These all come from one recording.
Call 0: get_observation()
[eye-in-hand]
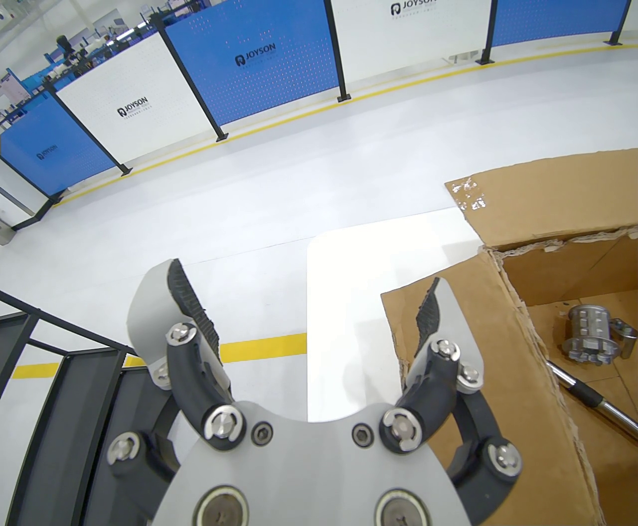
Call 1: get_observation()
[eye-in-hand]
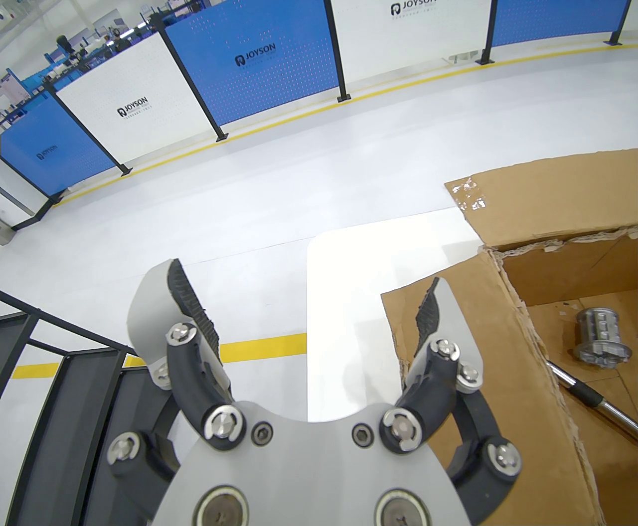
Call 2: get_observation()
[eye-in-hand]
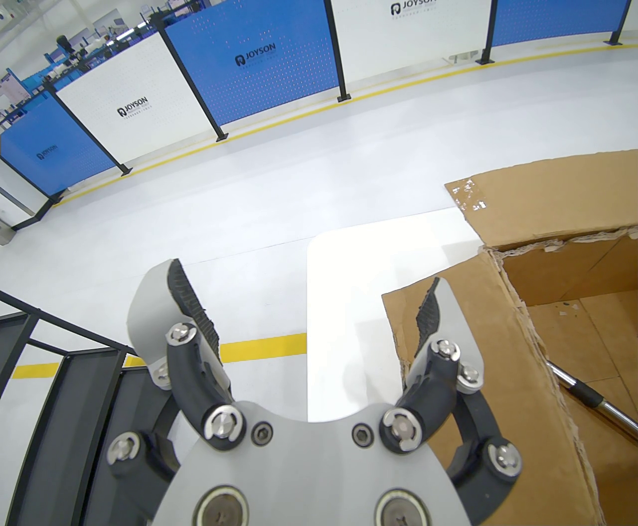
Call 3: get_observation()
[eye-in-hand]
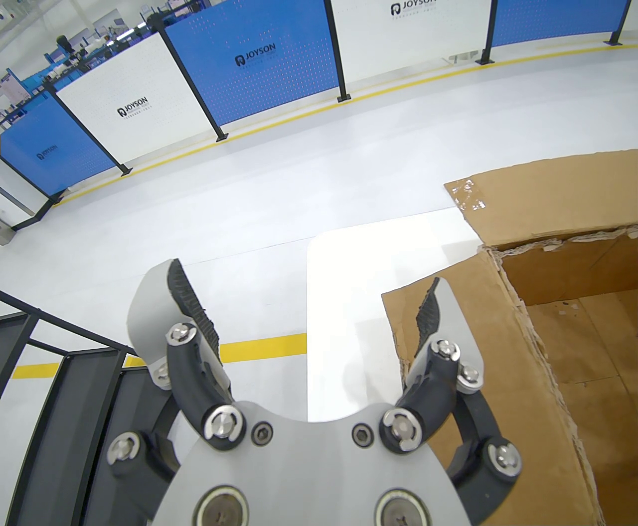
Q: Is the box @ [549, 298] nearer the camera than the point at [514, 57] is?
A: Yes.
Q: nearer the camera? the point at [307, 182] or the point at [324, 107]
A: The closer one is the point at [307, 182].
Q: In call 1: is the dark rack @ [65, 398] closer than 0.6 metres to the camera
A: No.
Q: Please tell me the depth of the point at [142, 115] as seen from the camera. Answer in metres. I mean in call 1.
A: Its depth is about 2.45 metres.
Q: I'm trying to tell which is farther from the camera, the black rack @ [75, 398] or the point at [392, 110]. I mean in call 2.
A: The point at [392, 110], I'd say.
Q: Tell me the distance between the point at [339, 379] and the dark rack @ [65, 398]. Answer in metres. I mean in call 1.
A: Approximately 1.21 metres.
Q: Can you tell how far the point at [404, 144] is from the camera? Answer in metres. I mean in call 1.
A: I'd estimate 1.77 metres.
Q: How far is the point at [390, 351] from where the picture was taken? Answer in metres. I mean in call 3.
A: It's roughly 0.35 metres from the lens.
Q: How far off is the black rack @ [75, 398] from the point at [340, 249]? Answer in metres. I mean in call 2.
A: That's roughly 1.18 metres.
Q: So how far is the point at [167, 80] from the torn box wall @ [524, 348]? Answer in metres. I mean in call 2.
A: I'd say 3.19 metres.
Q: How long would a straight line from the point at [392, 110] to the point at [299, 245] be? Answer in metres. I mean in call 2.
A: Approximately 1.65 metres.
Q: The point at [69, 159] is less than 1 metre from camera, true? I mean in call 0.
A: No.
